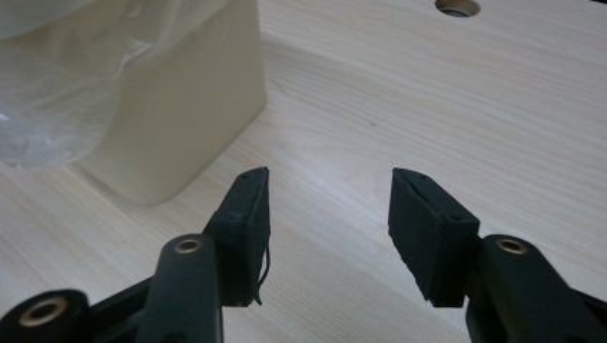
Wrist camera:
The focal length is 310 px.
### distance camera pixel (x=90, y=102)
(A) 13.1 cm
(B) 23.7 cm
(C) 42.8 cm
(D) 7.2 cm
A

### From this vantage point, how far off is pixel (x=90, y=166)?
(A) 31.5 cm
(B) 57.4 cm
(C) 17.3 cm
C

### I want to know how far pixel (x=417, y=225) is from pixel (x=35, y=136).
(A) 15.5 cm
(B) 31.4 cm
A

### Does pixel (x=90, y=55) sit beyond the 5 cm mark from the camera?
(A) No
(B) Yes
B

